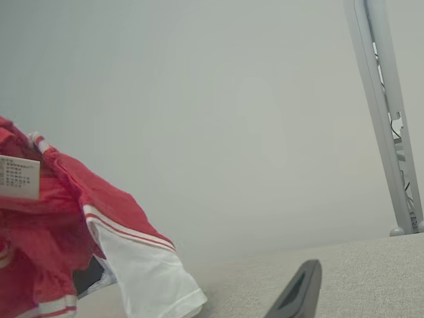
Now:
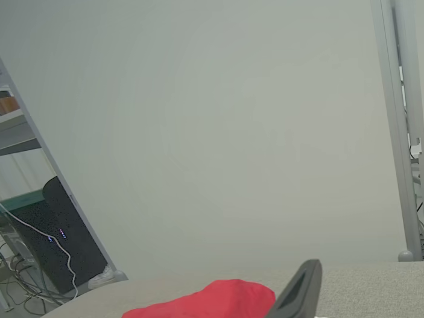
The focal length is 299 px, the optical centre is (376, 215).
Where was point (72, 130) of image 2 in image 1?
[50, 138]
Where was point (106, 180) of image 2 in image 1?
hidden
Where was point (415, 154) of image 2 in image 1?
[397, 130]
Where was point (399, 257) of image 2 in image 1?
[390, 233]
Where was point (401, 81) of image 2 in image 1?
[376, 58]
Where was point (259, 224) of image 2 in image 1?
[249, 215]
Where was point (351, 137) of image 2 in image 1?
[332, 118]
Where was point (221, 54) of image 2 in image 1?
[190, 44]
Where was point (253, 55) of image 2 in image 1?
[223, 43]
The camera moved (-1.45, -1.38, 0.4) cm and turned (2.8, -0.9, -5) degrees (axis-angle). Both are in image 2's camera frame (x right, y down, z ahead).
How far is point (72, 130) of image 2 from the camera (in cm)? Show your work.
In image 1: (50, 138)
Lens distortion: too large to triangulate
Depth: about 76.5 cm
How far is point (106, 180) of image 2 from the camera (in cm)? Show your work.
In image 1: hidden, so can't triangulate
Depth: about 81.1 cm
